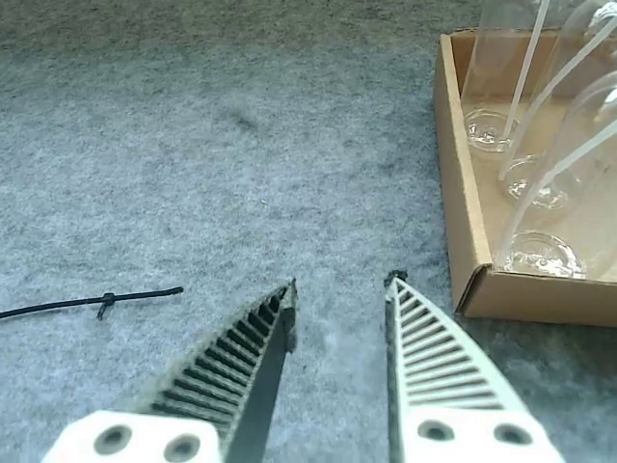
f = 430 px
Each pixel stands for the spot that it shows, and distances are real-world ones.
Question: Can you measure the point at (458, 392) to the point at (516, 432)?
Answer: approx. 0.013 m

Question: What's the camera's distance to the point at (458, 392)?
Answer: approx. 0.083 m

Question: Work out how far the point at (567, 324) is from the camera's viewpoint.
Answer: approx. 0.180 m

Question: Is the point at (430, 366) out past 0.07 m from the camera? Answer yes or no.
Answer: yes

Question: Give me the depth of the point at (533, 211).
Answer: approx. 0.212 m

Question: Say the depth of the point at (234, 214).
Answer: approx. 0.225 m

